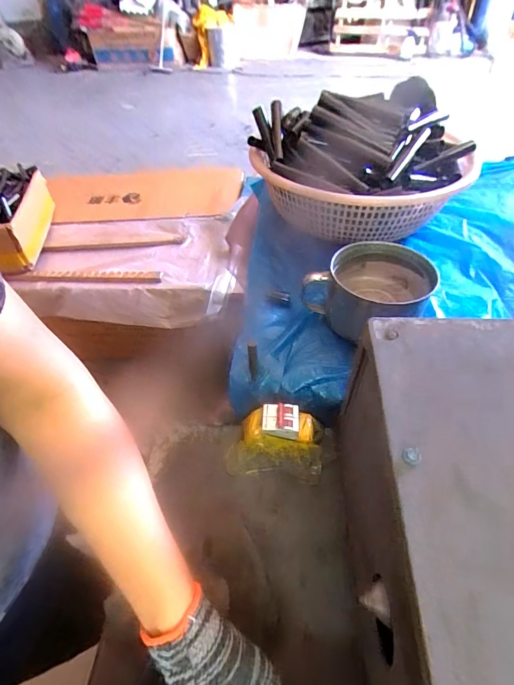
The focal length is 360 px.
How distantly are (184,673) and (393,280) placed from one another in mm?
497

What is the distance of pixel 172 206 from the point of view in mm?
1604

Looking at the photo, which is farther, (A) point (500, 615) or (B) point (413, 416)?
(B) point (413, 416)

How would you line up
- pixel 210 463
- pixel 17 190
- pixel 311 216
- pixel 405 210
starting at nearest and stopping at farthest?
pixel 210 463
pixel 405 210
pixel 311 216
pixel 17 190

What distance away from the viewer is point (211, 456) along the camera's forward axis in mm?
485

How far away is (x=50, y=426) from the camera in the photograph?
28.6cm

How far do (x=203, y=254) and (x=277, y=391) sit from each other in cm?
93.2

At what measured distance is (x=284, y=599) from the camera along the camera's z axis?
37.3cm

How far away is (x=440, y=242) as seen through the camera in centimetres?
65.9

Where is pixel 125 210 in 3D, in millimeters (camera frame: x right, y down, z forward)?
(-605, -607, 1637)

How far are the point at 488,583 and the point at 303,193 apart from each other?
21.26 inches

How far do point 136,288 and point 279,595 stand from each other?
3.469 feet

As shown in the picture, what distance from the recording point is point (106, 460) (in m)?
0.294

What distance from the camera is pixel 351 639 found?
351 mm

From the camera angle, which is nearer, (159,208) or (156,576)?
(156,576)

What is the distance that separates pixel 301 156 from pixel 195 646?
673 mm

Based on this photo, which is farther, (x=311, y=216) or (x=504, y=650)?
(x=311, y=216)

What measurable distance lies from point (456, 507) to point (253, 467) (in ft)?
0.936

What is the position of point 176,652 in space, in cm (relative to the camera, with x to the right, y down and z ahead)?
(-5.8, 22.4, 25.7)

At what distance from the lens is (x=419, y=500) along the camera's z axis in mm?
227

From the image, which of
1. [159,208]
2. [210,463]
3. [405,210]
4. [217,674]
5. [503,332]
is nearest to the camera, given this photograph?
[217,674]

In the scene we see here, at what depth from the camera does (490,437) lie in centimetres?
24.5

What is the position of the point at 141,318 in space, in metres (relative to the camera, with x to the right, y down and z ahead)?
(-0.397, -0.083, 1.220)
